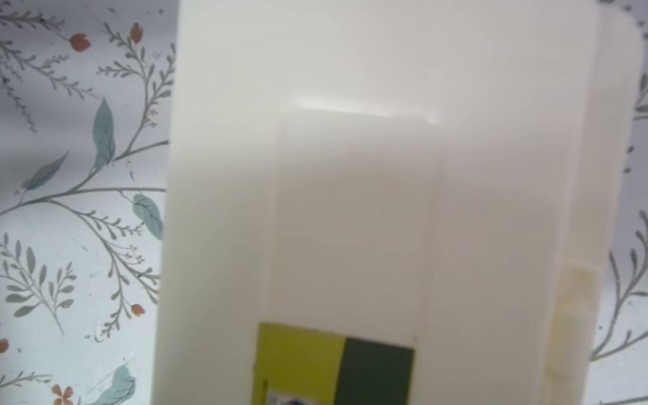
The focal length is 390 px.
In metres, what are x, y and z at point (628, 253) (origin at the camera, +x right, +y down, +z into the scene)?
(0.116, 0.018, 0.136)

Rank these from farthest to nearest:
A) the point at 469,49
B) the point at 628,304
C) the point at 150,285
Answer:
the point at 150,285, the point at 628,304, the point at 469,49

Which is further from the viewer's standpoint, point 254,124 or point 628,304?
point 628,304

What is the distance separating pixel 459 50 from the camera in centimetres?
7.0

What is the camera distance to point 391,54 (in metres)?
0.072

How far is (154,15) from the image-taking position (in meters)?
0.182

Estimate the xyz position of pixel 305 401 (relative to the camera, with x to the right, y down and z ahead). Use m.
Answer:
(-0.004, 0.041, 0.081)

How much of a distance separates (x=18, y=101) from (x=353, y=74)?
0.191 meters

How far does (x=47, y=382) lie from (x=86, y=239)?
69mm

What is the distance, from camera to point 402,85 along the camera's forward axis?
0.072 m

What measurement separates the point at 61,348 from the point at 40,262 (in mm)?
39

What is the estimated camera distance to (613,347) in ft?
0.446

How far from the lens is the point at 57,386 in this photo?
190mm

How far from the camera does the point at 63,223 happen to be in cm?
19.0

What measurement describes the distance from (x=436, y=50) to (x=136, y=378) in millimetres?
184

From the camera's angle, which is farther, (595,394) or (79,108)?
(79,108)

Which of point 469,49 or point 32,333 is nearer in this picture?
point 469,49

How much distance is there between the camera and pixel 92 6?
18.8cm

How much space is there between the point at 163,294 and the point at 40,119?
0.154m

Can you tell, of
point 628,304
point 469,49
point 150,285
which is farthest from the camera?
point 150,285

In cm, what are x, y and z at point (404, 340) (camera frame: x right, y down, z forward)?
(1.7, 2.6, 7.6)

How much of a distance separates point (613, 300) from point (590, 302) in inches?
3.39

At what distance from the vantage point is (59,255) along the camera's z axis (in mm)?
190
